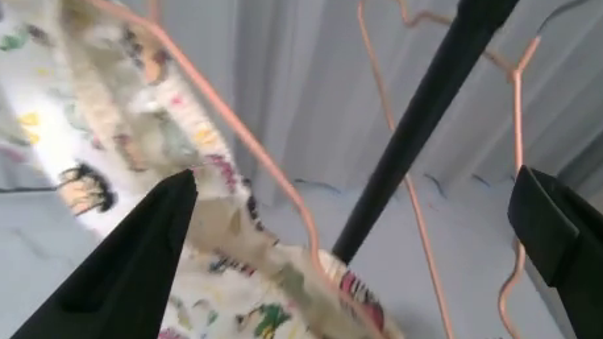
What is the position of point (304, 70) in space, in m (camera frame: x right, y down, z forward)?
(0.008, -0.226, 1.002)

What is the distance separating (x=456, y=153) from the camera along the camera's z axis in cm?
137.4

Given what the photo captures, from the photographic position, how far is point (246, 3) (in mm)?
863

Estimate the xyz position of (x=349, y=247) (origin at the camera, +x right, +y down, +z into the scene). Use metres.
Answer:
(0.047, 0.076, 0.412)

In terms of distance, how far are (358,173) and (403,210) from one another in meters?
0.210

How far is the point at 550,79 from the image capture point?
115.1 centimetres

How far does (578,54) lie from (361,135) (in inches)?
23.57

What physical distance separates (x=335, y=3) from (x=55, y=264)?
0.939 m

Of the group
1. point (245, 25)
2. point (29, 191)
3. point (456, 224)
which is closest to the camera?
point (245, 25)

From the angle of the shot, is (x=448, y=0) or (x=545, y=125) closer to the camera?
(x=448, y=0)

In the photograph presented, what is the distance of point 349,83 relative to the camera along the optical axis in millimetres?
1084

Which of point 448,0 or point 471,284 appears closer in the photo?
point 448,0

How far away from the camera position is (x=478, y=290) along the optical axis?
132.0 cm

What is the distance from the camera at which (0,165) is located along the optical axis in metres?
1.151

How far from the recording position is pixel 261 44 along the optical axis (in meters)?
0.944

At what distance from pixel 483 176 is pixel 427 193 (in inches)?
9.57

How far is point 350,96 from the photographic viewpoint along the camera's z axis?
1.127 m

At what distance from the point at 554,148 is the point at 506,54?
0.579 m

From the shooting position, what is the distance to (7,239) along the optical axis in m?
1.131

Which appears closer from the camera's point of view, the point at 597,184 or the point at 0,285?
the point at 0,285

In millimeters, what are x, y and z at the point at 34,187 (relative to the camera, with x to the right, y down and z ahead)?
(-741, 53, 1220)

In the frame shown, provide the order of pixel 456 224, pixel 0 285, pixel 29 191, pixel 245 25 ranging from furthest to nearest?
1. pixel 456 224
2. pixel 29 191
3. pixel 0 285
4. pixel 245 25

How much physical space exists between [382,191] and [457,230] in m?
1.210
